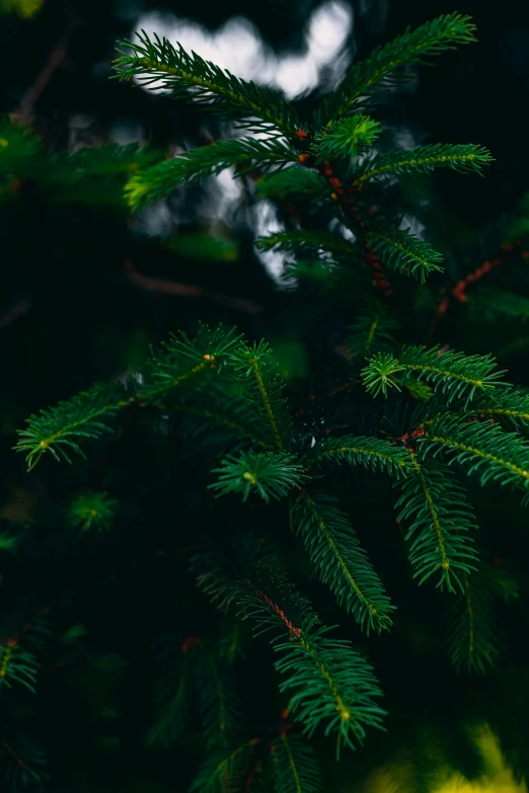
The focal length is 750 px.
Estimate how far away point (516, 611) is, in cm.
43.7
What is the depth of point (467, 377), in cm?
34.2
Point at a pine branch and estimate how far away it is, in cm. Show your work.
Pixel: (314, 663)
Opposite edges: (253, 580), (363, 738)
Apparent span = √((363 - 253)² + (738 - 580)²) = 193 px
Physical span ≈ 8.3 cm
Distance from the camera = focal length × physical span / apparent span = 750 × 8.3 / 193 = 32.3 cm
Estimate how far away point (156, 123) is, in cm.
60.3
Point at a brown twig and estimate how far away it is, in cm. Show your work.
Pixel: (186, 290)
Opposite edges: (126, 273), (261, 310)
Apparent span = √((261 - 126)² + (310 - 273)²) = 140 px
Physical span ≈ 11.4 cm
Distance from the camera = focal length × physical span / apparent span = 750 × 11.4 / 140 = 61.1 cm
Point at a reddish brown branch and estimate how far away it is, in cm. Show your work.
Pixel: (470, 280)
Opposite edges: (429, 335), (518, 244)
Apparent span = √((518 - 429)² + (335 - 244)²) = 127 px
Physical span ≈ 8.0 cm
Distance from the camera = focal length × physical span / apparent span = 750 × 8.0 / 127 = 47.2 cm
